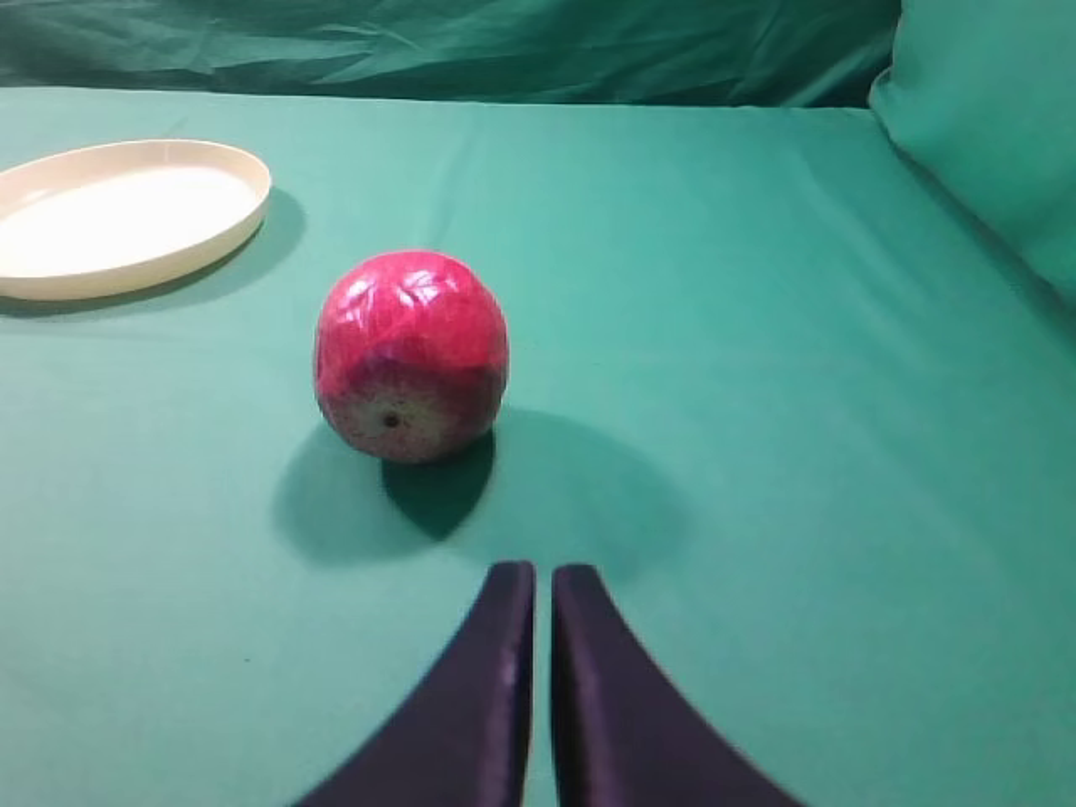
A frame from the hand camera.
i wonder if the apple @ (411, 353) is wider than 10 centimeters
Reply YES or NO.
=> NO
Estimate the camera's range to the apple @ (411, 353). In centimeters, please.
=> 29
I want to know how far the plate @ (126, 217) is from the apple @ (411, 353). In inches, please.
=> 13
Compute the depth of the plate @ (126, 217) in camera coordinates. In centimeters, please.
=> 52
